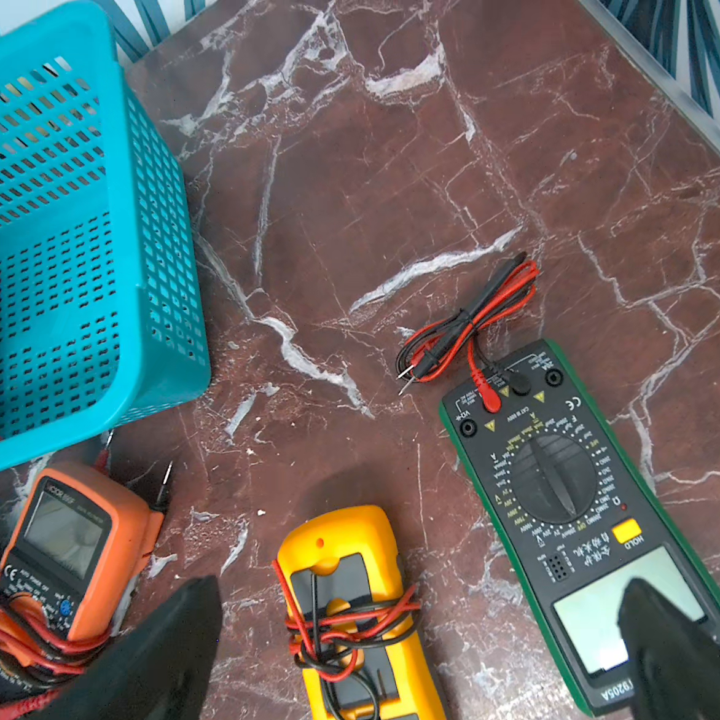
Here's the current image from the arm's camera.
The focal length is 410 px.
[INFO] tool tip to the larger green-edged black multimeter at [584, 526]: 155 mm.
[INFO] approach-axis distance from fingertips to the small yellow multimeter at [359, 656]: 69 mm.
[INFO] axial distance tip to the basket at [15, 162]: 294 mm.
[INFO] jaw alignment to the small yellow multimeter at [359, 656]: Left by 29 mm; down by 139 mm.
[INFO] lateral and vertical TCP move to the basket: Left by 319 mm; up by 74 mm.
